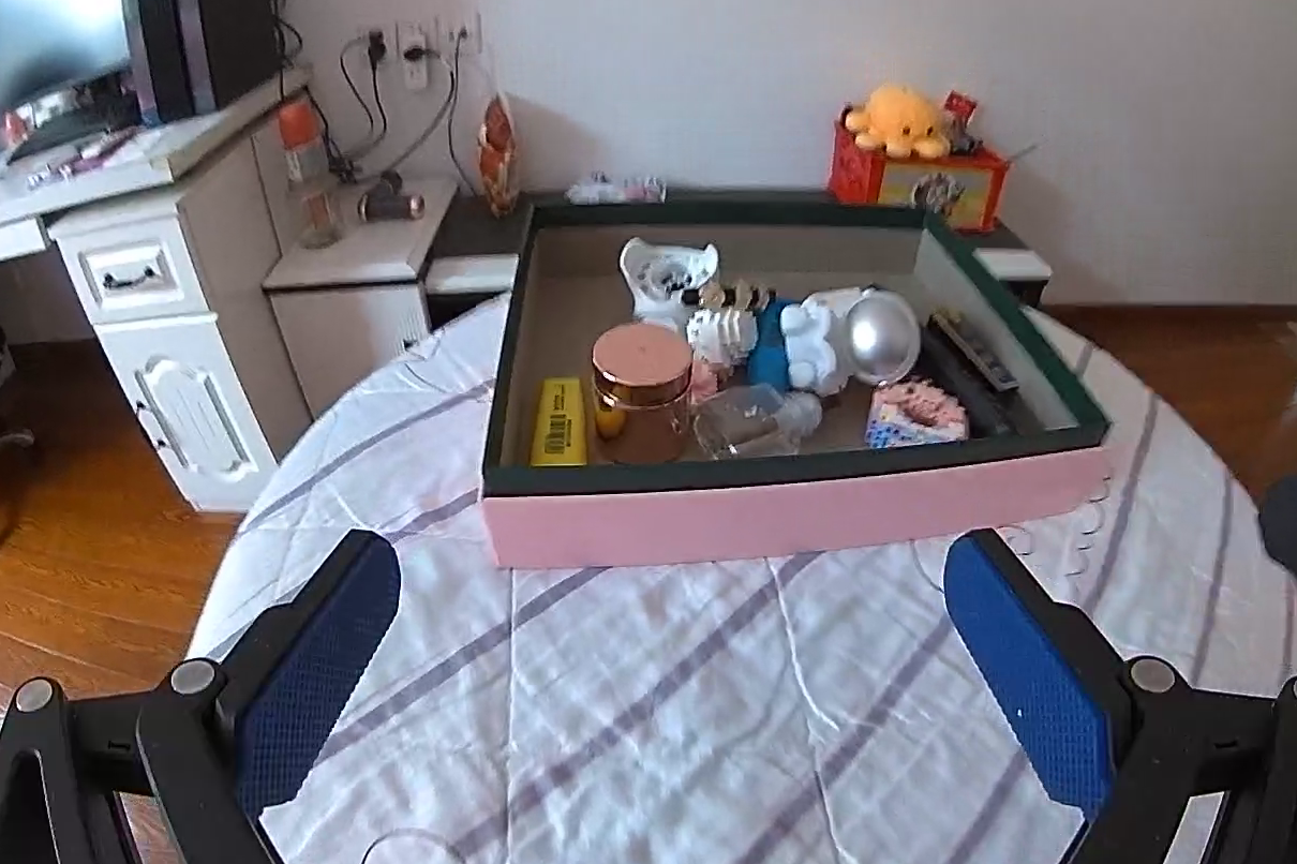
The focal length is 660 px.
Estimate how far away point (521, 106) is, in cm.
126.1
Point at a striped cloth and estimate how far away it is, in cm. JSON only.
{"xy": [683, 765], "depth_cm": 19.5}
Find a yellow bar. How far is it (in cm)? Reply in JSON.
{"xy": [560, 425], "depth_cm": 31.5}
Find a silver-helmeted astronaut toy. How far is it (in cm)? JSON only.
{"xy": [881, 337], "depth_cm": 32.2}
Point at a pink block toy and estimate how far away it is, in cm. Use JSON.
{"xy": [919, 414], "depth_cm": 31.6}
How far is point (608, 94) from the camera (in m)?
1.270
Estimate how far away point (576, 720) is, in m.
0.208
